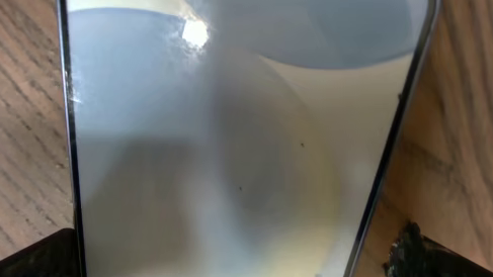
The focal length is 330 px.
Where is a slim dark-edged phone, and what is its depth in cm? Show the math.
Pixel: (222, 152)
Edges: (69, 131), (398, 131)
Apparent size = 398 - 69 = 329 px
Physical size ≈ 8.6 cm
Distance from the camera = focal length · physical size / apparent size = 330 · 8.6 / 329 = 8.6 cm
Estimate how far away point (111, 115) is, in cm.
8.4
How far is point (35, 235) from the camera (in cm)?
10.0
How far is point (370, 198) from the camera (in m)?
0.093
